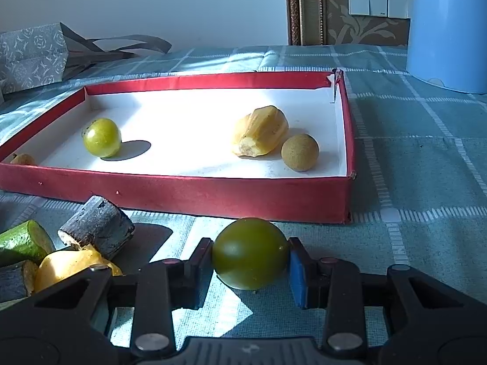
**Question:** Where is the small brown round fruit at (299, 151) vertically in the frame compared to the blue kettle, up or down?
a) down b) up
**Answer:** a)

**Question:** Using the small brown round fruit at (299, 151) as the baseline, is the round green tomato at (250, 253) farther from the camera or closer to it?
a) farther b) closer
**Answer:** b)

**Question:** Image-space vertical direction needed to move the yellow peeled fruit at (260, 131) onto the blue kettle: up or down?
a) down b) up
**Answer:** b)

